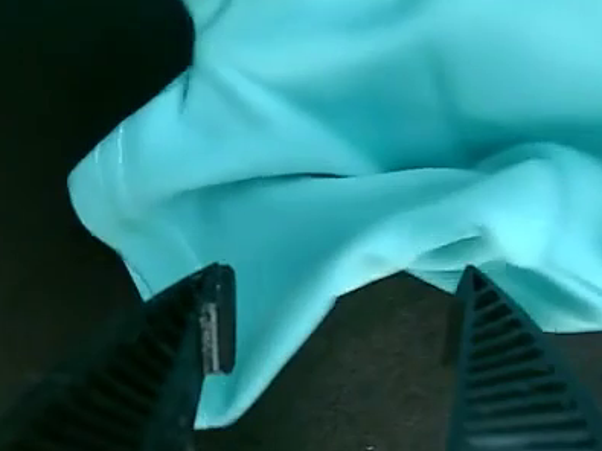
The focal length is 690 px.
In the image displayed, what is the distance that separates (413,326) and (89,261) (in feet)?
0.308

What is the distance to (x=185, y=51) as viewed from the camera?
0.161 meters

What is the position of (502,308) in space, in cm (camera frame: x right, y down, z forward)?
(3.3, 1.3, 11.4)

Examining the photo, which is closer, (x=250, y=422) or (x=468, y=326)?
(x=468, y=326)

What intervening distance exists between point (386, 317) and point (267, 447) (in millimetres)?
62

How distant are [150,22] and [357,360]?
0.113 meters

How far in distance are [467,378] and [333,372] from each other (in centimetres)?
11.2

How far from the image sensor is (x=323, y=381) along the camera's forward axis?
0.211 metres

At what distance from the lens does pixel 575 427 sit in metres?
0.091

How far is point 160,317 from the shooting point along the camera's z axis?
4.50 inches

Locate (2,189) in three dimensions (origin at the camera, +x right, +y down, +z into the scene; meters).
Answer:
(-0.079, -0.009, 0.179)

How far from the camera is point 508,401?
9.5 cm

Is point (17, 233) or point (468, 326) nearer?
point (468, 326)

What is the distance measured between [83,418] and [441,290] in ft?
0.404

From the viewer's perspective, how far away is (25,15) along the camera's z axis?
16.0 cm

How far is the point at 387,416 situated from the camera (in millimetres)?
218

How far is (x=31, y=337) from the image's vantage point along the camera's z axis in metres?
0.202

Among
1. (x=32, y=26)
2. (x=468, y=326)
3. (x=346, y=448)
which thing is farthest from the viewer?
(x=346, y=448)

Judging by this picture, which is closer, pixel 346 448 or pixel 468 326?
pixel 468 326

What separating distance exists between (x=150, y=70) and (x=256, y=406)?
109 millimetres

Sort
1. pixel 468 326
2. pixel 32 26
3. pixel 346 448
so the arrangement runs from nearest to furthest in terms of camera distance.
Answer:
pixel 468 326 < pixel 32 26 < pixel 346 448

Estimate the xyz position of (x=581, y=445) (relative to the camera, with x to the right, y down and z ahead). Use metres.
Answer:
(0.035, 0.027, 0.088)

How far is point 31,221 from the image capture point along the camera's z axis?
184 millimetres
